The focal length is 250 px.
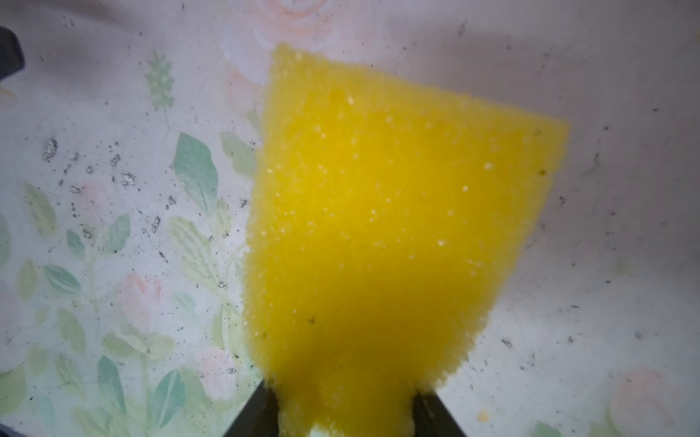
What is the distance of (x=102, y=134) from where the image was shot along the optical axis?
0.177m

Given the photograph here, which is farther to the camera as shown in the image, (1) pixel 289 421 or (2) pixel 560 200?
(2) pixel 560 200

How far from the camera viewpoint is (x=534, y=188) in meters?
0.142

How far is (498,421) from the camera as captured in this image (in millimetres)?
158

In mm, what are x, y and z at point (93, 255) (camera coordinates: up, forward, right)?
(-19, 189, -194)

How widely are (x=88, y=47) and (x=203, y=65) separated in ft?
0.290

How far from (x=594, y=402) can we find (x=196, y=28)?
332 mm

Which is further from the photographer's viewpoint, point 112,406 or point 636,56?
point 112,406

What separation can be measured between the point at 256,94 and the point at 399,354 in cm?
19.2

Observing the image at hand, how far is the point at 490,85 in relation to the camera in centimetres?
13.9

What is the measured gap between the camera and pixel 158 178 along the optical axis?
174 millimetres

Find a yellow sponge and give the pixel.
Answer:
(378, 227)

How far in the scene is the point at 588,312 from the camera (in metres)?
0.144

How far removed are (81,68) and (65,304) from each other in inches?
6.69

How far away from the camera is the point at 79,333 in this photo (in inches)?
7.83

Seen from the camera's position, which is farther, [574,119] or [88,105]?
[88,105]

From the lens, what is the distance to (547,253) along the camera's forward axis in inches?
5.66

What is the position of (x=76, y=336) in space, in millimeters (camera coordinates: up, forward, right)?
(-82, 200, -219)
